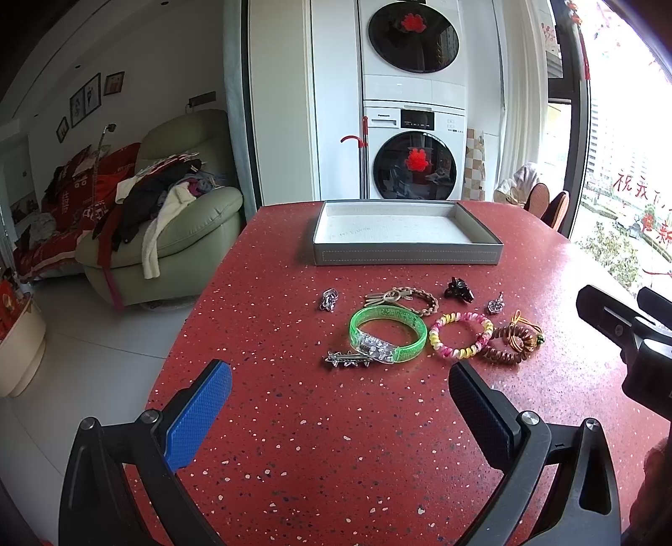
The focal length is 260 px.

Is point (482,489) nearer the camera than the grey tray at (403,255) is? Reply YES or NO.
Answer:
YES
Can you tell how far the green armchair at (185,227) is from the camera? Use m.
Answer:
0.887 m
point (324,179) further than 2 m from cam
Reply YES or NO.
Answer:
NO
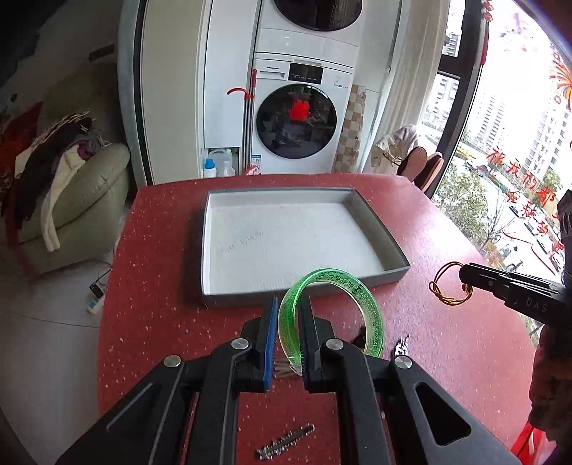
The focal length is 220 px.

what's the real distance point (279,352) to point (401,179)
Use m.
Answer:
0.618 m
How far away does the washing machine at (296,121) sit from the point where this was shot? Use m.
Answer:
1.166 m
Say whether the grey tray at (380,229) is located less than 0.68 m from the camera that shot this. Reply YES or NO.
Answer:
YES
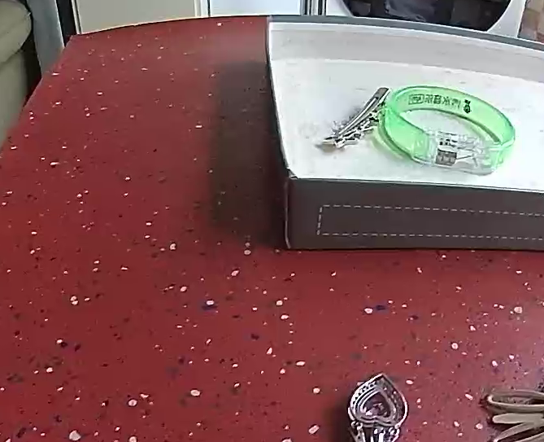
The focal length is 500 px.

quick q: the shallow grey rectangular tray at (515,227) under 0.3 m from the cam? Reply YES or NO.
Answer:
YES
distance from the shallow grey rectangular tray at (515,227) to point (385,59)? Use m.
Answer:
0.205 m
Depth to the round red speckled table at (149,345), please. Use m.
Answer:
0.171 m
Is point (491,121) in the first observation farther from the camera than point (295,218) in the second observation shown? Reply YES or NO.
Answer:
YES
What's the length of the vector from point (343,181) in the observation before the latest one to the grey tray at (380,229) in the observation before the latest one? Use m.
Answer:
0.206 m
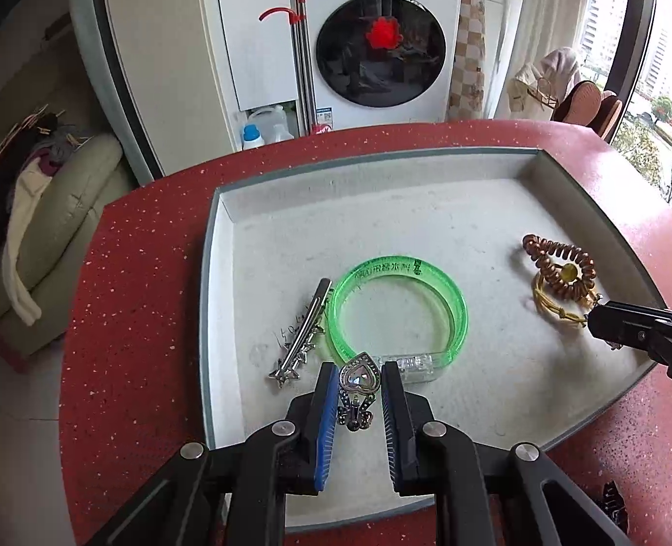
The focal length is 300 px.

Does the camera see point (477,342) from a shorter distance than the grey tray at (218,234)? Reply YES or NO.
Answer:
YES
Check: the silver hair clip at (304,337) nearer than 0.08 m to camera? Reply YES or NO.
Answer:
NO
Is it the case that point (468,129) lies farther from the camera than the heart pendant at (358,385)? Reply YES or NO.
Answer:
YES
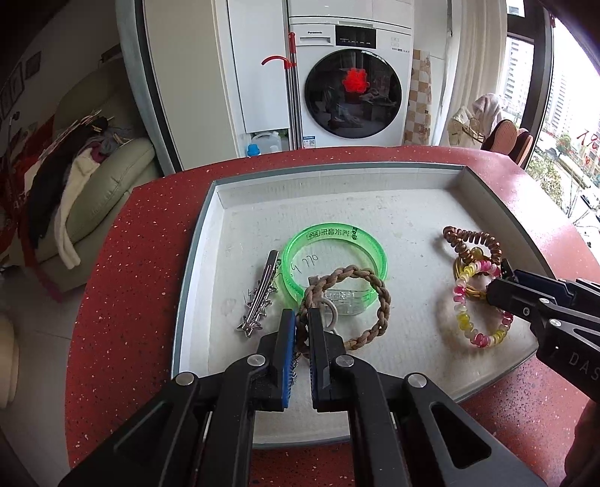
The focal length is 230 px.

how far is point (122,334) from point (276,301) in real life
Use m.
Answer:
0.141 m
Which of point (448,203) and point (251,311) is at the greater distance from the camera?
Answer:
point (448,203)
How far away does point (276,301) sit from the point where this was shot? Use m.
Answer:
0.156 m
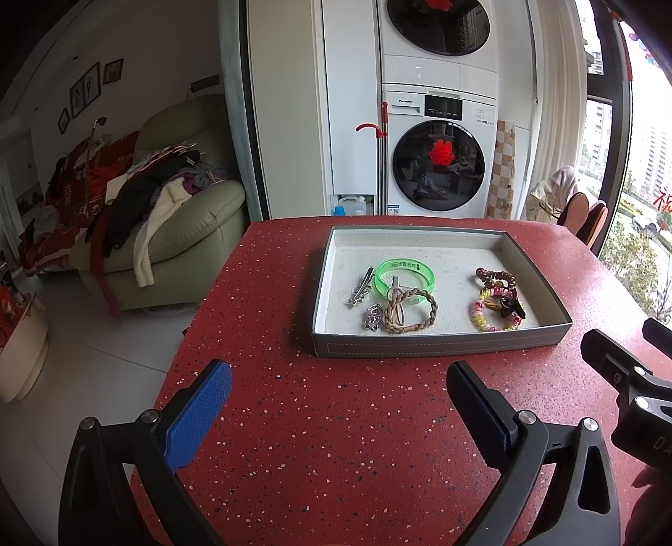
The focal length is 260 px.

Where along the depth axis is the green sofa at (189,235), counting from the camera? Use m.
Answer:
0.786 m
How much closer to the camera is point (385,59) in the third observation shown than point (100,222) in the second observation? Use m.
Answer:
0.295 m
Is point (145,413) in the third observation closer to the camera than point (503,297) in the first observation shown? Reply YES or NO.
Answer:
YES
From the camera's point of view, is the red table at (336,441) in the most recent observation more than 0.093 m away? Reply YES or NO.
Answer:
YES
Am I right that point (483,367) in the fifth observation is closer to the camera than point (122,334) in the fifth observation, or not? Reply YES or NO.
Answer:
YES
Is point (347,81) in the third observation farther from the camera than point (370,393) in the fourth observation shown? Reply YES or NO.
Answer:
YES
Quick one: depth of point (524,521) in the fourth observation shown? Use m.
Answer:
0.037 m
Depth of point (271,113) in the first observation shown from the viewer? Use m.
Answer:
0.940 m
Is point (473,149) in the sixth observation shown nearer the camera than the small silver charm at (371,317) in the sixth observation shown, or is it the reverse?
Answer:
the small silver charm at (371,317) in the sixth observation shown
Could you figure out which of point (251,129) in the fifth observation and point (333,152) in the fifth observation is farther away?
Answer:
point (251,129) in the fifth observation
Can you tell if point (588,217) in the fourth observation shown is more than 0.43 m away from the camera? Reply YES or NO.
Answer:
NO
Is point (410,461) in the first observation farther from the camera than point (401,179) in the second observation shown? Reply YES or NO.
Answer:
NO
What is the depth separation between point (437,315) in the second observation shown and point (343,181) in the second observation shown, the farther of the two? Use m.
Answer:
0.248 m
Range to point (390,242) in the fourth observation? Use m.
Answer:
0.201 m
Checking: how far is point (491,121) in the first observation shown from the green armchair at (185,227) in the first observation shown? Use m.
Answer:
1.854 m
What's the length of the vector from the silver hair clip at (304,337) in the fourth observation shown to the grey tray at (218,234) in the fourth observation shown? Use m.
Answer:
0.090 m
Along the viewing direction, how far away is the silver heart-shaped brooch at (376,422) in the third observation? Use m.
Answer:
0.140 m
